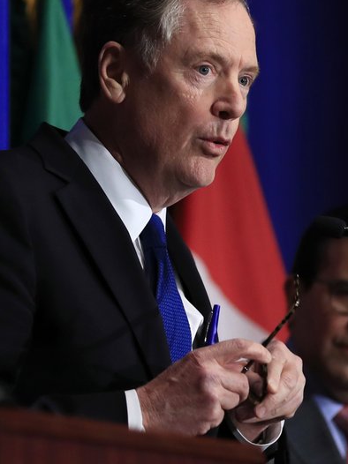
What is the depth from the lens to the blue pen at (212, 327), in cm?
374.8
